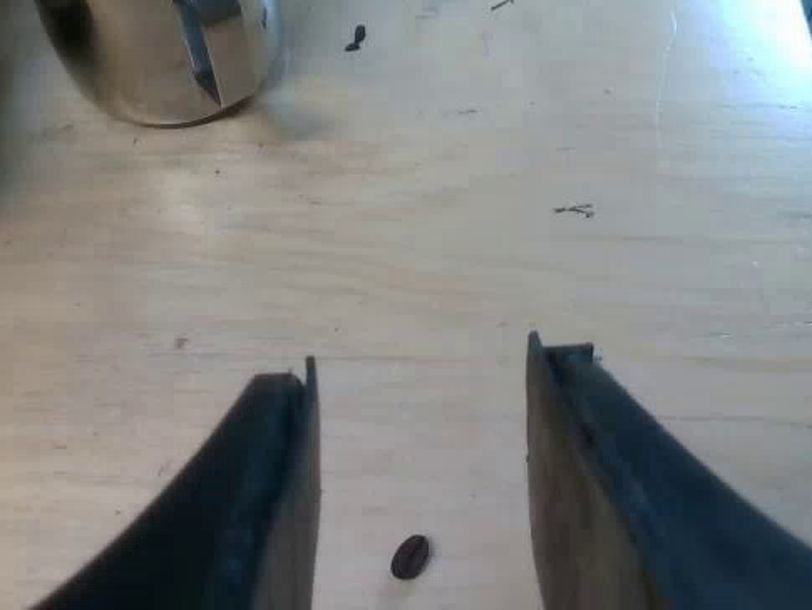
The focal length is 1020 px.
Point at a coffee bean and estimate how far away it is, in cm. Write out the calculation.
Pixel: (411, 555)
Opposite edges: (399, 578), (424, 536)
Apparent span = √((424 - 399)² + (578 - 536)²) = 49 px
Physical span ≈ 1.2 cm
Distance = focal length · physical span / apparent span = 1020 · 1.2 / 49 = 25.0 cm
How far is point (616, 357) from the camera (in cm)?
30.0
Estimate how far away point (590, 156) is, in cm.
34.0
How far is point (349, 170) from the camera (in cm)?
34.0
